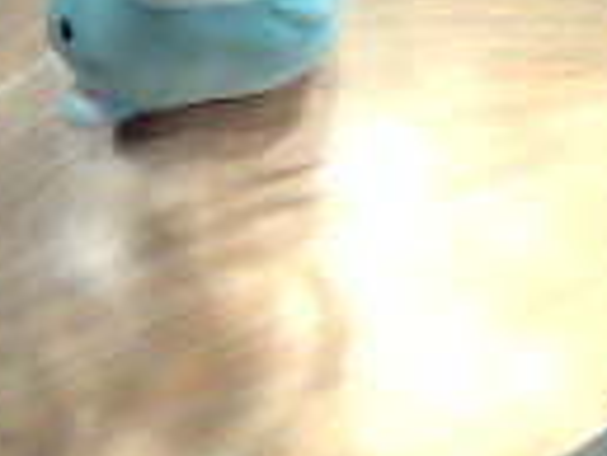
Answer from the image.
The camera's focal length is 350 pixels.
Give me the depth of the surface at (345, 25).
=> around 0.176 m
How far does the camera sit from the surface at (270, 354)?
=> around 0.163 m
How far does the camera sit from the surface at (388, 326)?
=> around 0.163 m
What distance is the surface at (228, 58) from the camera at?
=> around 0.110 m
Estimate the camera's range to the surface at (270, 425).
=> around 0.160 m
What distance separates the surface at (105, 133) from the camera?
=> around 0.173 m
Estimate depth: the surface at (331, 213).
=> around 0.168 m
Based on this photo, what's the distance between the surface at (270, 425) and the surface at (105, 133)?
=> around 0.164 m
